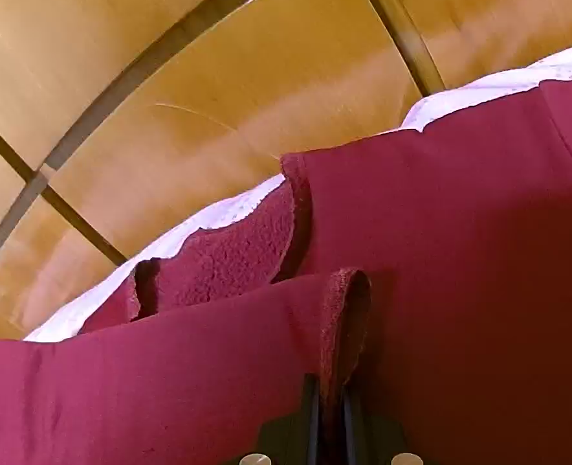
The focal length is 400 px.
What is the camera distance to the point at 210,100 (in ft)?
1.054

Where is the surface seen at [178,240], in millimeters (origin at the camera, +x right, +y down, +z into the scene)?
(-87, 5, 318)

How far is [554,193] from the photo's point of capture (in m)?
0.113

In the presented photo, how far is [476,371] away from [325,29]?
0.254m

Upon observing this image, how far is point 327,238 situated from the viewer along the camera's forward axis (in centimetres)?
17.2

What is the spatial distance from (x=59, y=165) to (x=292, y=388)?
0.387m

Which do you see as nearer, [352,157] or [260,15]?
[352,157]

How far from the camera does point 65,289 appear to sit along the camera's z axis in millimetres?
529

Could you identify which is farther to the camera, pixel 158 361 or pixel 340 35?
pixel 340 35

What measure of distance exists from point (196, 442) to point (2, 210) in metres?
0.477

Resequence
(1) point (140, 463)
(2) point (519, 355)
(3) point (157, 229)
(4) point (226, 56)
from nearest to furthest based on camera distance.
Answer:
1. (2) point (519, 355)
2. (1) point (140, 463)
3. (4) point (226, 56)
4. (3) point (157, 229)

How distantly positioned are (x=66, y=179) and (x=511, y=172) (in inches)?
16.78

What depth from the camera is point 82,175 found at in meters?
0.393

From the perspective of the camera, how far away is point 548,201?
0.114 metres

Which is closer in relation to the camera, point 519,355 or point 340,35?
point 519,355

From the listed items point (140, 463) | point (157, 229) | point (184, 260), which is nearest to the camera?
point (140, 463)

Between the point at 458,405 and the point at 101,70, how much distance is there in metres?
0.361

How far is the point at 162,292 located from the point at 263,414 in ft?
0.453

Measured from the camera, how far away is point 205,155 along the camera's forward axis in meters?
0.359

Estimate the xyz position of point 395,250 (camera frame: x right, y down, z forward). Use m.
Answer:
(0.041, 0.006, 0.147)

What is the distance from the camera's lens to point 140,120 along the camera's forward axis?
0.342 metres

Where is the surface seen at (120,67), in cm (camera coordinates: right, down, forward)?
(-14.6, -14.7, 30.8)

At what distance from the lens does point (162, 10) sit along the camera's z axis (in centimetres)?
27.2
